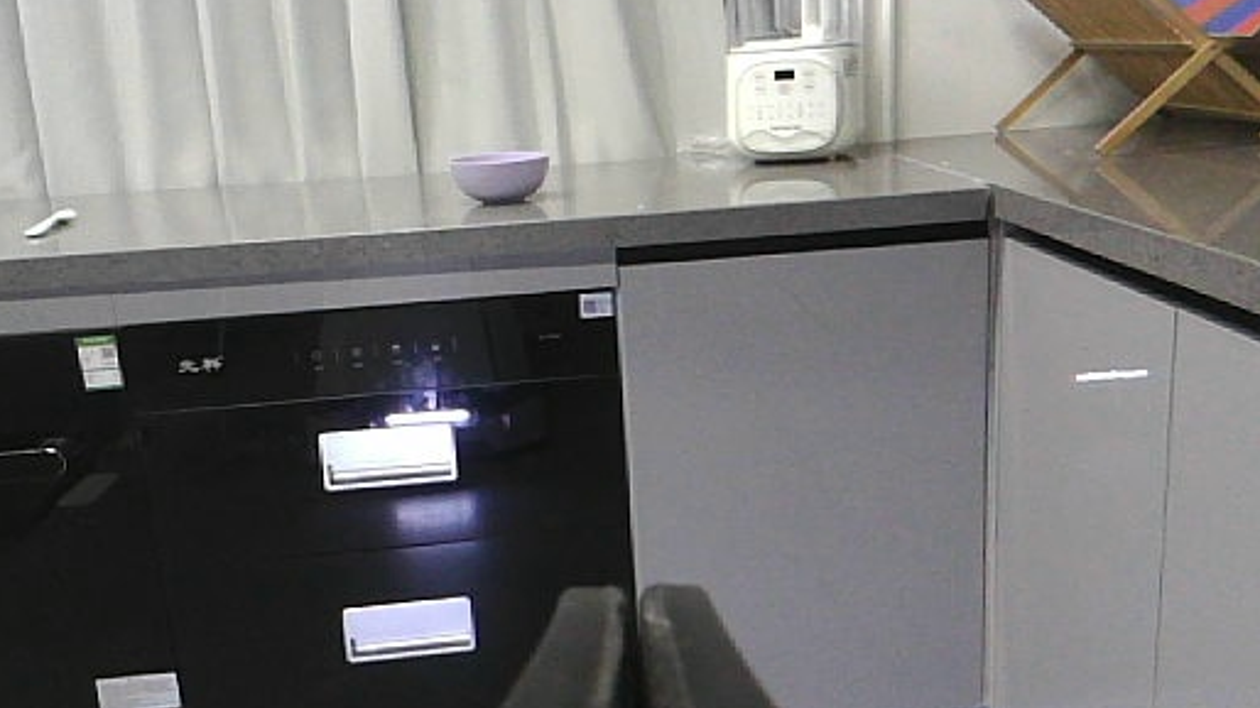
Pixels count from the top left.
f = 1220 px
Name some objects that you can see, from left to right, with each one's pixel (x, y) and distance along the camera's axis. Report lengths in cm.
1. small white object: [99, 358], 144.7 cm
2. small white object: [442, 625], 158.4 cm
3. purple bowl: [489, 177], 155.1 cm
4. small white object: [592, 305], 147.8 cm

